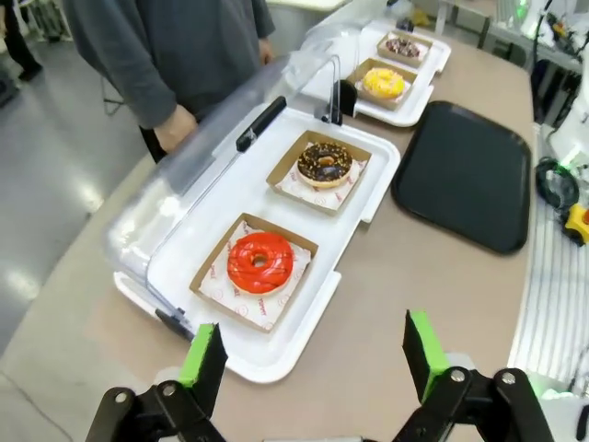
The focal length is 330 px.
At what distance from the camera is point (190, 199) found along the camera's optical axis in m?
0.32

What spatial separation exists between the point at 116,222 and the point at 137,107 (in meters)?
0.36

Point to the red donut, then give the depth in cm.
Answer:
(259, 261), 47.5 cm

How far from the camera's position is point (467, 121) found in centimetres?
65.9

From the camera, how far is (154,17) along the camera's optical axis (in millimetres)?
508

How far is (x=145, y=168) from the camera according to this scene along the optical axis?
171.5 cm

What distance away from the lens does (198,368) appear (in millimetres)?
108

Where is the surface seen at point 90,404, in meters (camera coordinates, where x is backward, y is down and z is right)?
(-1.104, 0.772, -0.882)

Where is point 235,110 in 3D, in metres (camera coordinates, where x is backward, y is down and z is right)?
(-0.404, -0.148, -0.076)

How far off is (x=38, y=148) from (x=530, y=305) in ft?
9.28

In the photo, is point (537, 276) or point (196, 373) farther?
point (537, 276)

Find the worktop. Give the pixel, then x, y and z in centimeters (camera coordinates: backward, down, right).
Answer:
(397,304), at (-45.0, 11.1, 14.6)

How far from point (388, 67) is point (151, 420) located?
2.710ft

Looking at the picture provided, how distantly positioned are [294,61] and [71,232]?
162.3 cm

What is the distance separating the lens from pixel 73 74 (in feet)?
8.05

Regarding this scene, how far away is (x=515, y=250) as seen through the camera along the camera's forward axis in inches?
18.73

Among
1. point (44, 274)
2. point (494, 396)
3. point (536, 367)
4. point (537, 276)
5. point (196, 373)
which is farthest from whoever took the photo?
point (44, 274)

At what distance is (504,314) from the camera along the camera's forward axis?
0.43 metres

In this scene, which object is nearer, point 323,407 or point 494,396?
point 494,396
